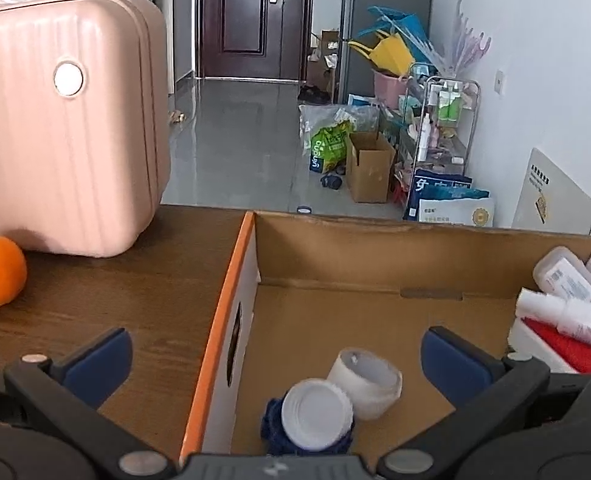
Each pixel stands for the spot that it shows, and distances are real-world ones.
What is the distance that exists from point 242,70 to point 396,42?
2488 millimetres

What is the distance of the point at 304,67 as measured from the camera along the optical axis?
436.3cm

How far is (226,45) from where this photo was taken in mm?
4310

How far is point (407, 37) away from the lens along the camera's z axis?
81.17 inches

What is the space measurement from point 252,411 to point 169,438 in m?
0.056

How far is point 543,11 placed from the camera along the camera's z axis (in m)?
1.202

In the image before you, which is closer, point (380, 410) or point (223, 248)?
point (380, 410)

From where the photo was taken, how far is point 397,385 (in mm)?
266

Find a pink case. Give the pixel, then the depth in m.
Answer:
(25, 124), 0.317 m

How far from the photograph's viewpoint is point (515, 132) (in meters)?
1.472

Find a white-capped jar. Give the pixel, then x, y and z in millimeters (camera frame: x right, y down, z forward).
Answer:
[317,416], at (13, 100, 244)

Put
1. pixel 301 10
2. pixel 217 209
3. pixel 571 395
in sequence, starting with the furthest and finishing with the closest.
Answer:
1. pixel 301 10
2. pixel 217 209
3. pixel 571 395

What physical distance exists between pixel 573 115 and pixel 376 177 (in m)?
1.153

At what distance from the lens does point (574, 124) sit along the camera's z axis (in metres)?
1.086

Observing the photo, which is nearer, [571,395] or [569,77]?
[571,395]

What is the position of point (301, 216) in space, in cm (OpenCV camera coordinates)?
(0.5, -1.9, 36.3)

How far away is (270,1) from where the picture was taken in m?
4.057

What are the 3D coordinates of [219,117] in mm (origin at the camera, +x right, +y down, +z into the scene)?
(-574, -930, 3345)

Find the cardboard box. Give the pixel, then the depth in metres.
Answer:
[342,301], 0.380 metres

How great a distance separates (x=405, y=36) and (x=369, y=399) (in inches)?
95.19
